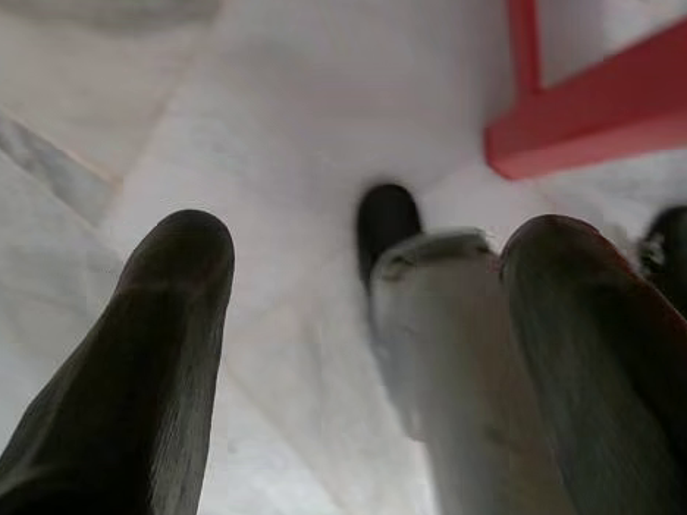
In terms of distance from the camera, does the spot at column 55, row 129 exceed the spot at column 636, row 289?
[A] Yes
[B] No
[A]
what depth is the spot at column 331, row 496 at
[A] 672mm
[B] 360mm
[A]
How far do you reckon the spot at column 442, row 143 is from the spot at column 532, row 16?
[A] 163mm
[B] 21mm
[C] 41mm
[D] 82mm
[A]
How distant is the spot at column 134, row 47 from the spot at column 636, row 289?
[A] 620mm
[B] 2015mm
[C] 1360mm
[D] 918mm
[A]
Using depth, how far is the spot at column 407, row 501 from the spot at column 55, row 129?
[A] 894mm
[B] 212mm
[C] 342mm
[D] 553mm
[D]
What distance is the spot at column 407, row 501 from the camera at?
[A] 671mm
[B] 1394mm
[A]
